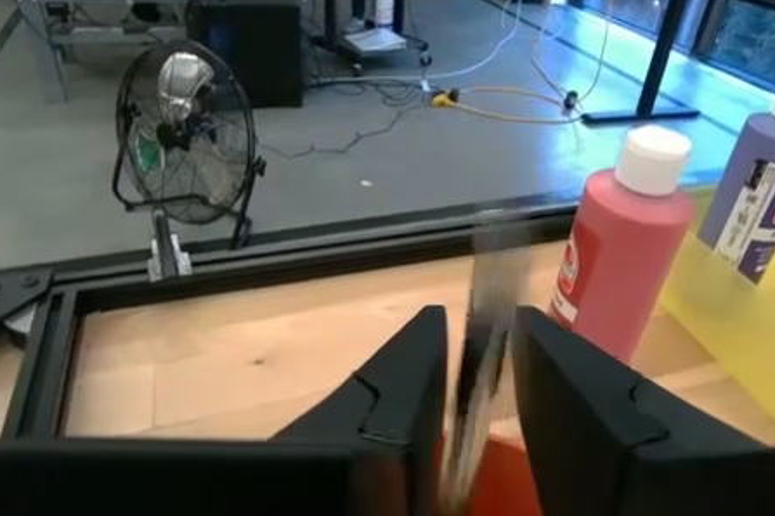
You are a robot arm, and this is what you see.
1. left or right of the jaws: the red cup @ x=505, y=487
Right.
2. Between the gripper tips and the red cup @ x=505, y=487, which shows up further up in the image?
The gripper tips.
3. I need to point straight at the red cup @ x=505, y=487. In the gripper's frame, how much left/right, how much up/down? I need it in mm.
15 millimetres right, 78 millimetres down.
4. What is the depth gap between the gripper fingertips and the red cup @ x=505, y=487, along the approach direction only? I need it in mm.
39 millimetres.
